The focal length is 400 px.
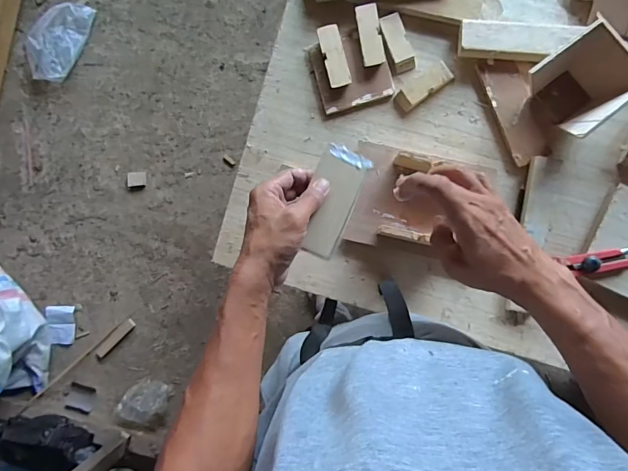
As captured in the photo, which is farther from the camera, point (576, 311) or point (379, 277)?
point (379, 277)

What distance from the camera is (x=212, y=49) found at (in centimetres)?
150.9

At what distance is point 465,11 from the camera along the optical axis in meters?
0.591

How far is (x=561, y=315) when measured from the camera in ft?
1.112

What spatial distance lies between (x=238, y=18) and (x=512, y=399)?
5.190 feet

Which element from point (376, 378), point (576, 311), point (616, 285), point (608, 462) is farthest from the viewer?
point (616, 285)

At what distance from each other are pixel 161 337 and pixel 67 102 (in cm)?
96.4

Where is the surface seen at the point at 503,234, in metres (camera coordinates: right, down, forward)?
(0.168, -0.001, 0.351)

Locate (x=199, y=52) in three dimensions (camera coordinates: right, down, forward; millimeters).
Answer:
(-428, -683, 1516)

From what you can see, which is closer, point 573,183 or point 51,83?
point 573,183

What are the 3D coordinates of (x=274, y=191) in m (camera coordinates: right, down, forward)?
(-0.041, -0.045, 0.414)

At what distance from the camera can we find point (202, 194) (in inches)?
59.41

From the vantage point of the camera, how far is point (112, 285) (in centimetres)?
150.2

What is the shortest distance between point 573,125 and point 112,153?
1480 millimetres

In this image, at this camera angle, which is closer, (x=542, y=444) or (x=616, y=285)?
(x=542, y=444)

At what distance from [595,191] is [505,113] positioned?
0.574 ft

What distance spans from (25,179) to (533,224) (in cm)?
172.1

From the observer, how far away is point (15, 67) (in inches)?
62.36

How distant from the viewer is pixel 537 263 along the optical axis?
35.3cm

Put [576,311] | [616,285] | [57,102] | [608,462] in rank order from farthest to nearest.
[57,102] > [616,285] > [576,311] > [608,462]

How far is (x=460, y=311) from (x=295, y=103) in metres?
0.405

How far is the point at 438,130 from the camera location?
1.980 ft

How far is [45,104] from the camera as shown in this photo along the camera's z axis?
5.128 ft
